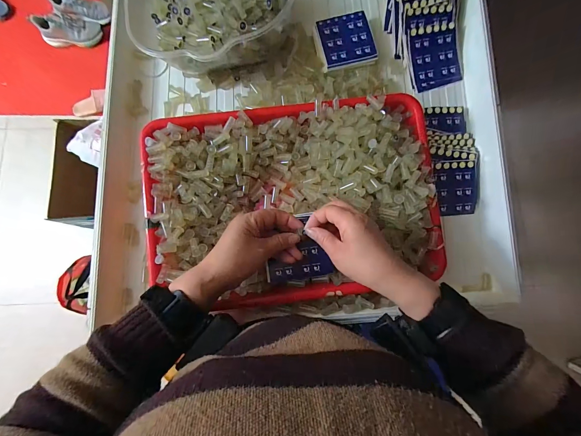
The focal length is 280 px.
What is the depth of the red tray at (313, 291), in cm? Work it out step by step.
Endpoints: (146, 233), (437, 202)
Physical span ~ 39.7 cm
Span in pixels = sqrt((437 - 146)**2 + (233 - 202)**2) = 293 px
Distance = focal length * physical span / span in pixels = 280 * 39.7 / 293 = 37.9 cm
